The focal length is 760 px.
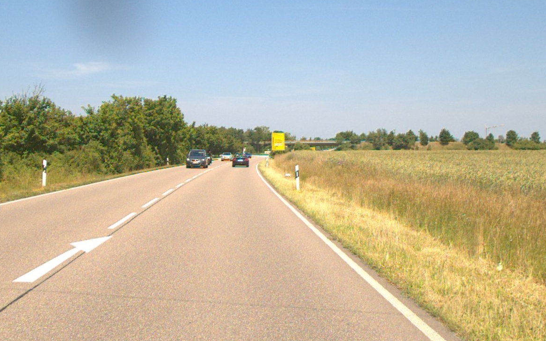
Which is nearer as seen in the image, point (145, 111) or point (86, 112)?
point (86, 112)

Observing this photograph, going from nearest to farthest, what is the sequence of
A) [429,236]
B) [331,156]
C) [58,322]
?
[58,322] → [429,236] → [331,156]

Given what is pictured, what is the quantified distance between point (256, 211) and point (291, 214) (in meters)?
1.11

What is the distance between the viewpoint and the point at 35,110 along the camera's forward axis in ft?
144

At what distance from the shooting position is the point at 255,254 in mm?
11452

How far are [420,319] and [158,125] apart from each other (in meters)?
72.8

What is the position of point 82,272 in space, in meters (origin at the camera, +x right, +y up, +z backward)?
(-2.39, -1.21, -9.46)

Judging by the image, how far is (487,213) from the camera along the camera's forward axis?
14538 millimetres

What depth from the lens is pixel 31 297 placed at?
25.6 feet

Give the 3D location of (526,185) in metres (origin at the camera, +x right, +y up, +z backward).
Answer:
(6.49, -0.37, -19.77)

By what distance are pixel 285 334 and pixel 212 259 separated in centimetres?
447

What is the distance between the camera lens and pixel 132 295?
315 inches

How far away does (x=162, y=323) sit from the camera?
22.3ft

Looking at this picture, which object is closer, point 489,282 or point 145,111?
point 489,282

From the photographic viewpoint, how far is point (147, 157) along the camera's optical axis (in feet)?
231

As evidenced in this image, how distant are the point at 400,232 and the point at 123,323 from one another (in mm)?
9677

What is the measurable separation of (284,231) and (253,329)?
27.0ft

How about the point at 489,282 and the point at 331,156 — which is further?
the point at 331,156

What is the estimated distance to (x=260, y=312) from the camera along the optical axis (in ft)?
23.8

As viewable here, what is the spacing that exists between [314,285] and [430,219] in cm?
800

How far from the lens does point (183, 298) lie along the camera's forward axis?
800 cm

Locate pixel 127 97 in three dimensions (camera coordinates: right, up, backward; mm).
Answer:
(-12359, 5849, -63624)

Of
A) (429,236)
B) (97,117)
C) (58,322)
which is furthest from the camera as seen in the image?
(97,117)
